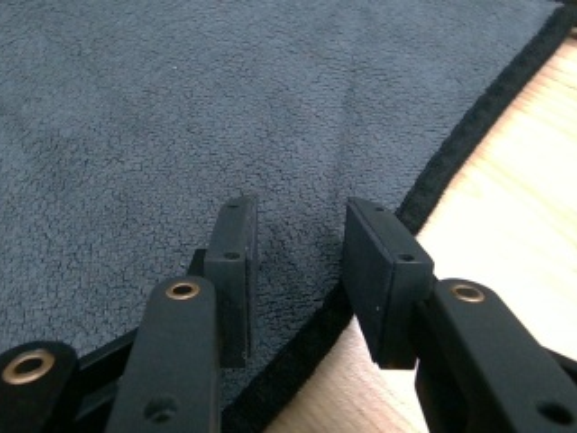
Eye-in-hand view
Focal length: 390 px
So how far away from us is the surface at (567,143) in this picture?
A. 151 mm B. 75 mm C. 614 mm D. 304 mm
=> A. 151 mm
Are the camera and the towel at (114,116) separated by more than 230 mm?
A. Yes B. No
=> B. No
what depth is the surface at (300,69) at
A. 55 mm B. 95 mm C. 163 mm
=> C. 163 mm
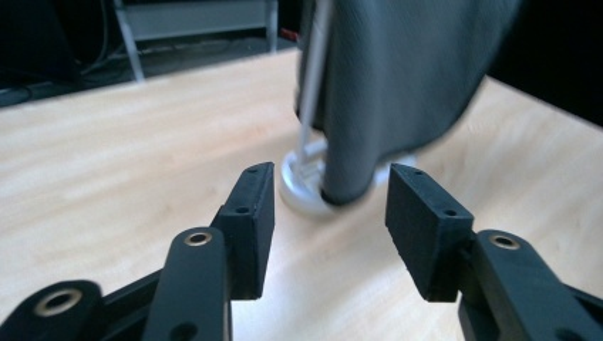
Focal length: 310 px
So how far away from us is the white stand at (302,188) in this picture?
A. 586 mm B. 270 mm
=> B. 270 mm
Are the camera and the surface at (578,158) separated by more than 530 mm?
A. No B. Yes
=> A. No
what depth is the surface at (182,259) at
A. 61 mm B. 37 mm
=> A. 61 mm
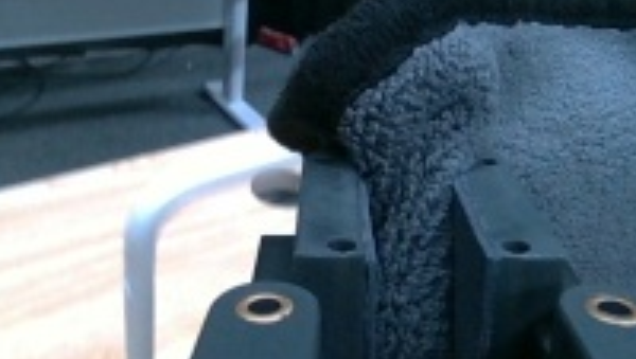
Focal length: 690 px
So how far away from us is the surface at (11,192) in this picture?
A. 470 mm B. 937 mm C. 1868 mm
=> A. 470 mm
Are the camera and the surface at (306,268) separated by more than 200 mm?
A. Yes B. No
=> B. No
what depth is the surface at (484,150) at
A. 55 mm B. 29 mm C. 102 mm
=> C. 102 mm
